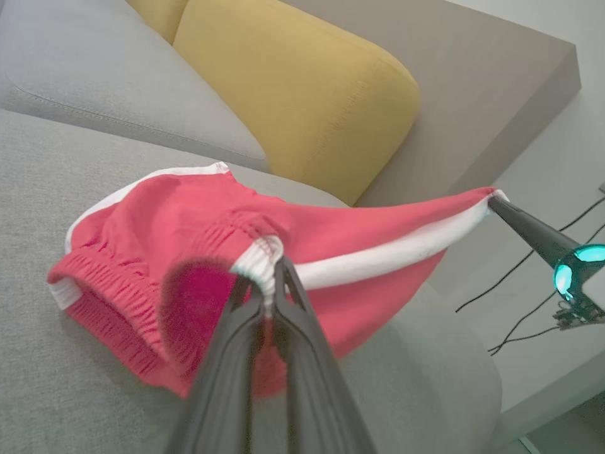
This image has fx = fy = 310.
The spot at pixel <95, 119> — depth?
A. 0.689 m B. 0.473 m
B
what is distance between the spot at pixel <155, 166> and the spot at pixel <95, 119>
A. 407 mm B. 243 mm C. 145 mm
B
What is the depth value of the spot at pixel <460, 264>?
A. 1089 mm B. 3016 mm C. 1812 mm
A
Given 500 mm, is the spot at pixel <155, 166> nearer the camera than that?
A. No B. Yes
B
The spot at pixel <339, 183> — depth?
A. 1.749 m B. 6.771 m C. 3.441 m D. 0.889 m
D
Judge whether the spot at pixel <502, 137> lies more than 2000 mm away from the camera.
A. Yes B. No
B
